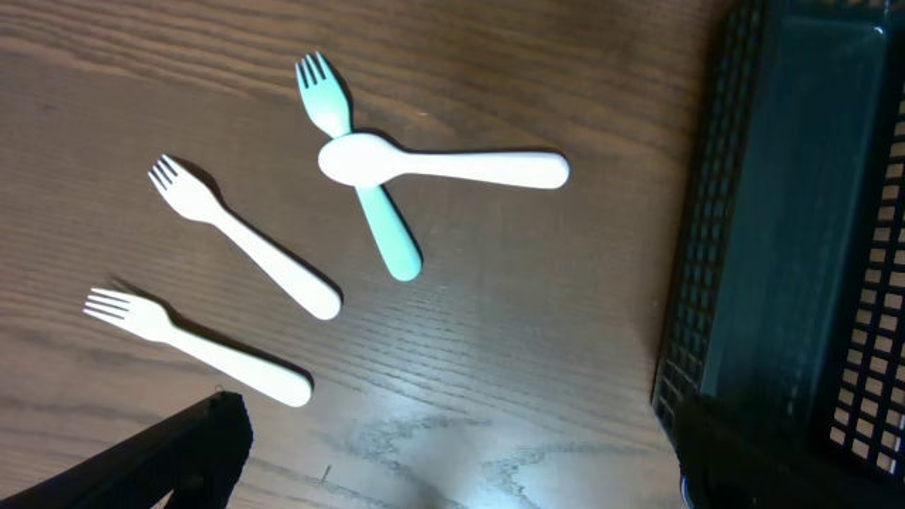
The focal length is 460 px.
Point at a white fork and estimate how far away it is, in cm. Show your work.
Location: (184, 190)
Edges: (152, 167), (334, 315)
Apparent size = √((334 - 152)² + (315 - 167)²) = 235 px
Physical size ≈ 15.9 cm
Depth = focal length · physical size / apparent size = 460 · 15.9 / 235 = 31.1 cm
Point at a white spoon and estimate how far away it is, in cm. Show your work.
Location: (359, 160)
Edges: (318, 159), (567, 162)
Apparent size = √((567 - 318)² + (162 - 159)²) = 249 px
Physical size ≈ 15.9 cm
Depth = focal length · physical size / apparent size = 460 · 15.9 / 249 = 29.4 cm
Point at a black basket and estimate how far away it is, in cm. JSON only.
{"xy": [784, 330], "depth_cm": 28.6}
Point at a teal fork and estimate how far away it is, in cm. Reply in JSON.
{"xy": [325, 101], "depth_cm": 29.2}
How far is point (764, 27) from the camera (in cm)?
22.9
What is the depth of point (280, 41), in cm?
29.8
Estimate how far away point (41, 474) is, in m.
0.330
